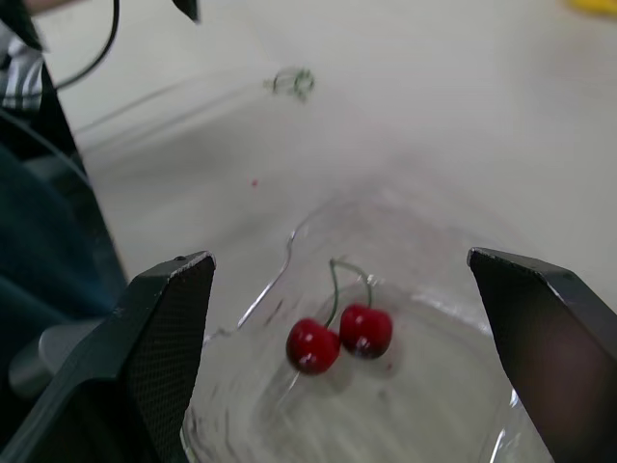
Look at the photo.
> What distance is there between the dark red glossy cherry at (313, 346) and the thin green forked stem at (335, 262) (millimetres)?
69 millimeters
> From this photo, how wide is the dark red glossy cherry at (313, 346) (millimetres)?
29 millimeters
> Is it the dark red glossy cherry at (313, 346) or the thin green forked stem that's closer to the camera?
The dark red glossy cherry
